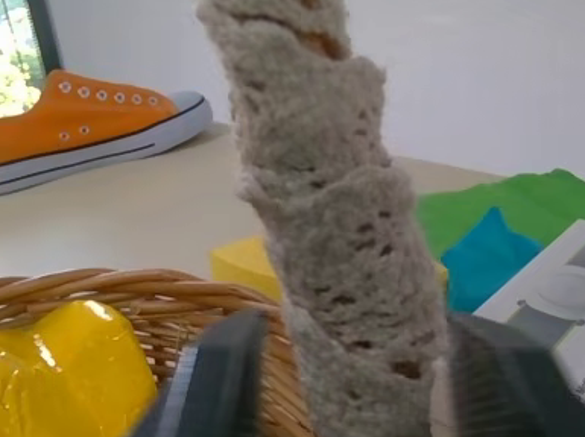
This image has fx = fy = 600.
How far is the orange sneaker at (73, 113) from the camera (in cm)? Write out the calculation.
Real span ≈ 10.0 cm
Endpoints: (63, 72), (88, 167)
Span in the image = √((88 - 63)² + (167 - 72)²) = 98 px
Depth = focal length × real span / span in the image = 600 × 10.0 / 98 = 61.2 cm
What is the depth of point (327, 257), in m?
0.071
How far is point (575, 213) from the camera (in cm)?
42.0
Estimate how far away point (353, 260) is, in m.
0.071
